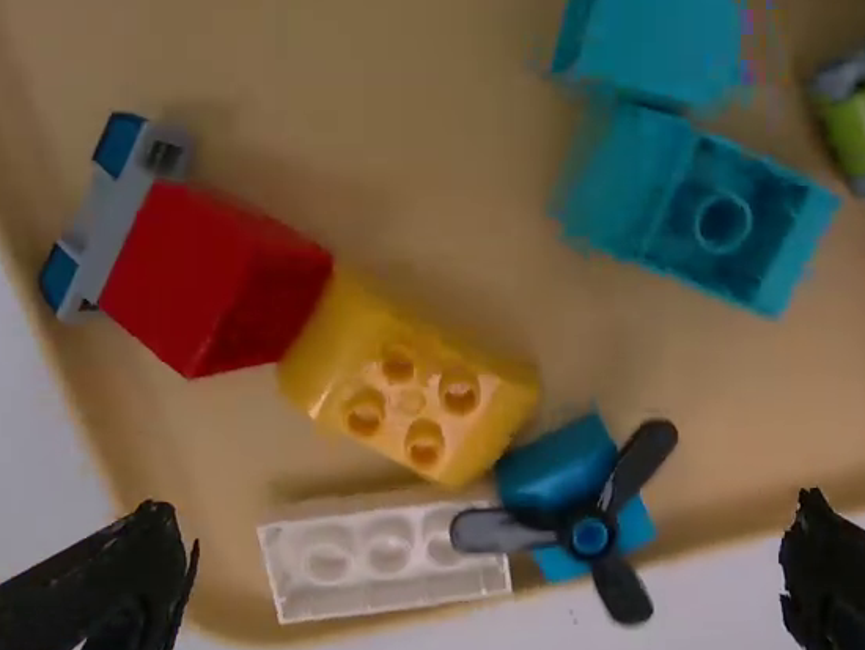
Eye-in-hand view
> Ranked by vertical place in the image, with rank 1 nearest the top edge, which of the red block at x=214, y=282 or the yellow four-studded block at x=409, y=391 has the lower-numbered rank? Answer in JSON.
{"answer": "the red block"}
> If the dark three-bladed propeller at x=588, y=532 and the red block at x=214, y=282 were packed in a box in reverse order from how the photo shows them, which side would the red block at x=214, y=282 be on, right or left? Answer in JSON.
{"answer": "right"}
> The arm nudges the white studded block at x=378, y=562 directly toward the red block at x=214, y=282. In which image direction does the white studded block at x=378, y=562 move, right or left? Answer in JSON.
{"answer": "left"}
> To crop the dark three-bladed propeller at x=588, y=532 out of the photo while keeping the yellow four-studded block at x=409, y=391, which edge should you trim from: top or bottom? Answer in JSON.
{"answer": "bottom"}
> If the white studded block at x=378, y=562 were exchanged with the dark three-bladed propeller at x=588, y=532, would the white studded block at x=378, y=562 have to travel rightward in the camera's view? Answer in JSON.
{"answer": "yes"}
